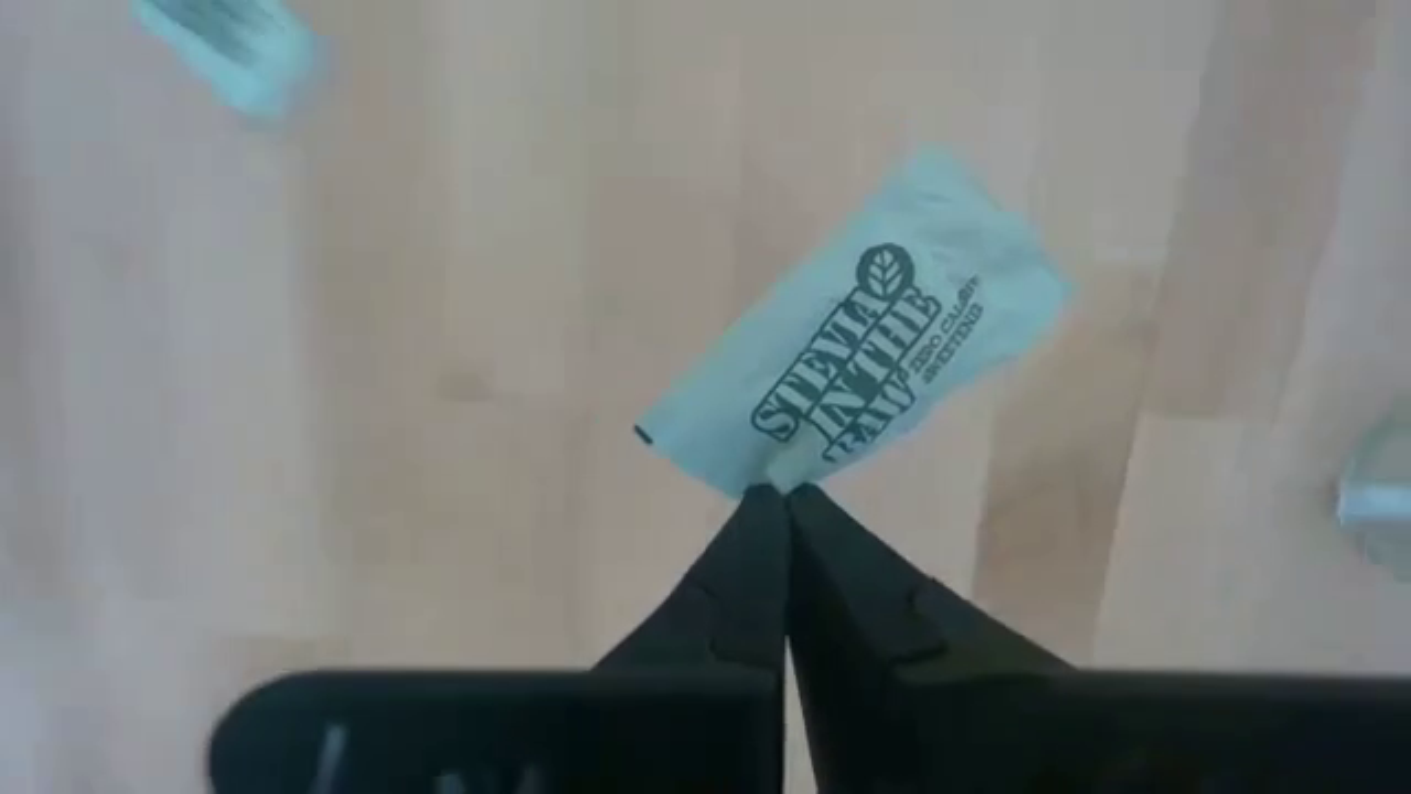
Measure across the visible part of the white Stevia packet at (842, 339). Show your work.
Physical size ≈ 3.0 cm
Opposite edges: (785, 278), (918, 420)
Size in pixels = √((918 − 785)² + (420 − 278)²) = 195 px
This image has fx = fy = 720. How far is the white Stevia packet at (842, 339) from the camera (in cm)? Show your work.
Depth = focal length × physical size / size in pixels = 720 × 3.0 / 195 = 11.1 cm
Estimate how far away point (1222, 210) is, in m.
0.223
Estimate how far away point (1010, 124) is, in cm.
21.8
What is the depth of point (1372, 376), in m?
0.235
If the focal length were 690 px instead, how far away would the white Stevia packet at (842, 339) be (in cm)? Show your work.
Depth = focal length × physical size / size in pixels = 690 × 3.0 / 195 = 10.6 cm
